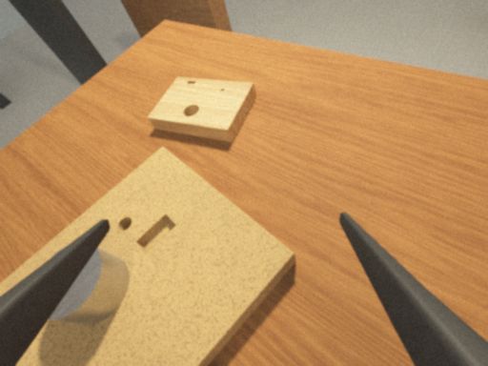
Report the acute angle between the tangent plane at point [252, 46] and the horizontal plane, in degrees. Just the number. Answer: 0
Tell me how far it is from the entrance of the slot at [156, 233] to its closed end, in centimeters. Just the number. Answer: 1
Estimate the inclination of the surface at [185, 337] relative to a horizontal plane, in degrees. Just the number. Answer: 0
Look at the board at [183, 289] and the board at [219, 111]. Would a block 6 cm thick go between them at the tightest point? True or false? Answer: False
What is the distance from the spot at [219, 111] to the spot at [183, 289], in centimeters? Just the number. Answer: 17
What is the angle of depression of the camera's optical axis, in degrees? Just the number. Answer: 55
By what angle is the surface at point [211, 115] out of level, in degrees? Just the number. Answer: 0
